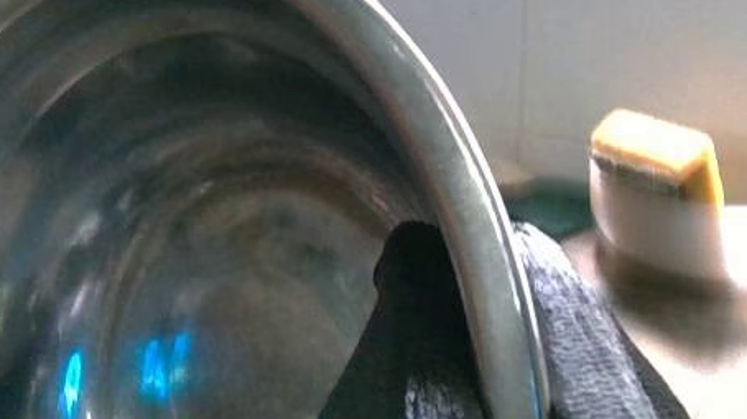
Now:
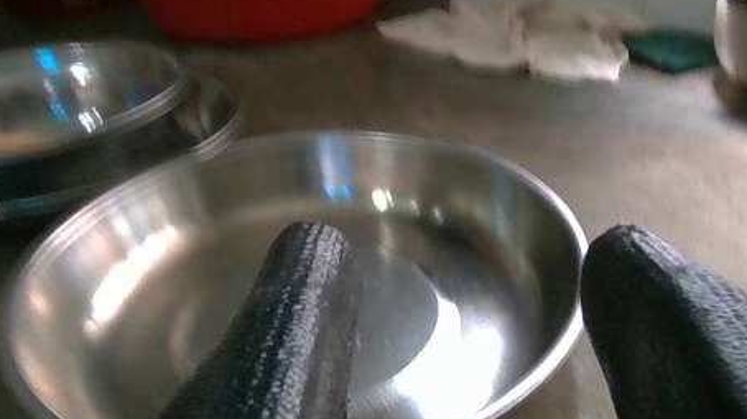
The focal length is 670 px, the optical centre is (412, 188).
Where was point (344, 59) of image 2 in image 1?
hidden
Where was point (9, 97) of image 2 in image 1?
out of view
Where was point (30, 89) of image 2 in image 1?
out of view
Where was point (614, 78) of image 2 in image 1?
hidden
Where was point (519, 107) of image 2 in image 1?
hidden
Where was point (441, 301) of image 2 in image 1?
out of view
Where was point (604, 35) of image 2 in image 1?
hidden
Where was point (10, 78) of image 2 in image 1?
out of view
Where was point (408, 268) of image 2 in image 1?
out of view
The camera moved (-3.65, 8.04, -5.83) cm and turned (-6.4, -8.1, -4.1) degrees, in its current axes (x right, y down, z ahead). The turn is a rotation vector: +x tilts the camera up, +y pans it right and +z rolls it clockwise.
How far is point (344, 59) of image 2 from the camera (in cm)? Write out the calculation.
Same point in image 1: hidden, so can't triangulate
Estimated depth ≈ 54.8 cm
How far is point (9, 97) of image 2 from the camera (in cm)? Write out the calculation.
Same point in image 1: out of view, so can't triangulate
Estimated depth ≈ 37.5 cm
